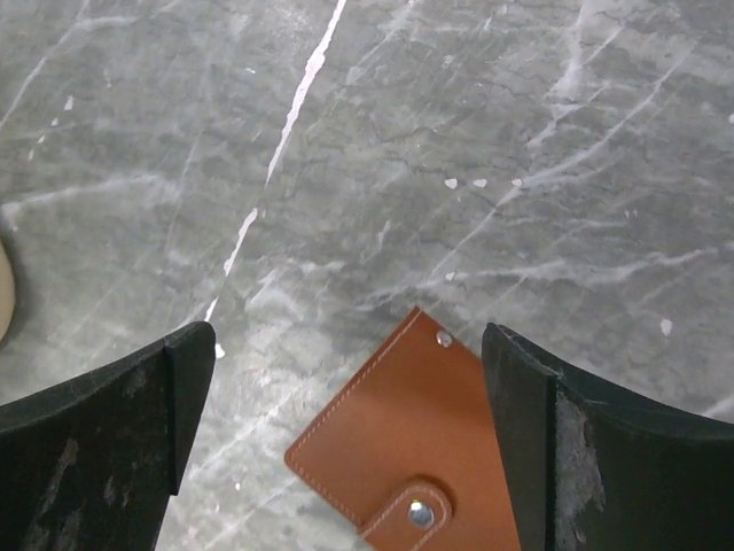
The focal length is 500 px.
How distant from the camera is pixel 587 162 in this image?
0.180 m

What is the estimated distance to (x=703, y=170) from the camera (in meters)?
0.173

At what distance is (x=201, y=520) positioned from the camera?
0.223 metres

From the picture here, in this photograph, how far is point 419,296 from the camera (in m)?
0.196

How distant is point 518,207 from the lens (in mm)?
186

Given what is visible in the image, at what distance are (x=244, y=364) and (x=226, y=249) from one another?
0.163 ft

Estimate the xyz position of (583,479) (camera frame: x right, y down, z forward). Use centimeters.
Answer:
(3.6, 3.4, 8.2)

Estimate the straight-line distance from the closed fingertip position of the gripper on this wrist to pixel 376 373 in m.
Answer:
0.047

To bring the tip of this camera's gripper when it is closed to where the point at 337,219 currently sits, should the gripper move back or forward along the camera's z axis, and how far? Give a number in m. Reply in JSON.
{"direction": "forward", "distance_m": 0.051}

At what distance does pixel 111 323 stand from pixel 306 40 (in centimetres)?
15.0

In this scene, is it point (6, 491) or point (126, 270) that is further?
point (126, 270)

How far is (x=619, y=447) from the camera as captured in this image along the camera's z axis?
6.9 cm

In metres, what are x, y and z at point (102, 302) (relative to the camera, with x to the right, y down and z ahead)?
(-0.120, 0.012, 0.225)

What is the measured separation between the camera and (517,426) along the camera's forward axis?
4.54 inches

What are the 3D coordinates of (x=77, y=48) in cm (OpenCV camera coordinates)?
(-12.9, -10.1, 21.8)

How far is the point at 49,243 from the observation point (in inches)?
8.99

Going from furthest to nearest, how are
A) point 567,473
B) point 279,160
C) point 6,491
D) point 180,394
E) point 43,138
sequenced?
point 43,138 → point 279,160 → point 180,394 → point 567,473 → point 6,491

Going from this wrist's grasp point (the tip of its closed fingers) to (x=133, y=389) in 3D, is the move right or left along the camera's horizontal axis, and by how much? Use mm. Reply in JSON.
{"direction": "left", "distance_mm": 41}

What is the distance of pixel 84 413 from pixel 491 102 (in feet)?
0.539

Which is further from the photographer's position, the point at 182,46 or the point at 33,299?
the point at 33,299

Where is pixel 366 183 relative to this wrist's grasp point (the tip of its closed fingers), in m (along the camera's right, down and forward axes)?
(0.006, -0.054, 0.048)

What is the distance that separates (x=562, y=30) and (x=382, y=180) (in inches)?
3.32

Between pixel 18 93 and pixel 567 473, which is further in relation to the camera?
pixel 18 93

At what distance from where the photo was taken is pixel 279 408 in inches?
8.32

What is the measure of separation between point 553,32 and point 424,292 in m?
0.106

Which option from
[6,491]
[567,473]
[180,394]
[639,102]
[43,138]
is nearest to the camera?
[6,491]

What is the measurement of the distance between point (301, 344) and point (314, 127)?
3.49 inches
